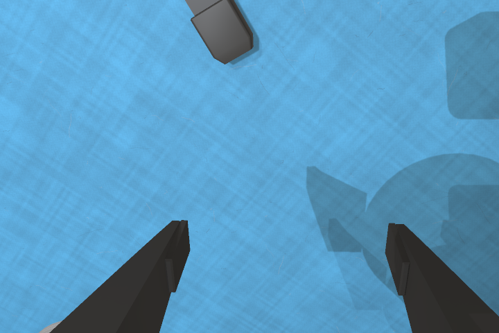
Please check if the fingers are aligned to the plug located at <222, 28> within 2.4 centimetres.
Nope
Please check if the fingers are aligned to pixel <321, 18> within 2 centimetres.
Nope
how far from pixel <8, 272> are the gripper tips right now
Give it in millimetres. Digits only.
273
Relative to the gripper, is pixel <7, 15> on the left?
Yep
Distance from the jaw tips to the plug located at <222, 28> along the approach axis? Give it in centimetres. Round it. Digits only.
13
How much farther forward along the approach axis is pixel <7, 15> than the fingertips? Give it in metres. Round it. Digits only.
0.14
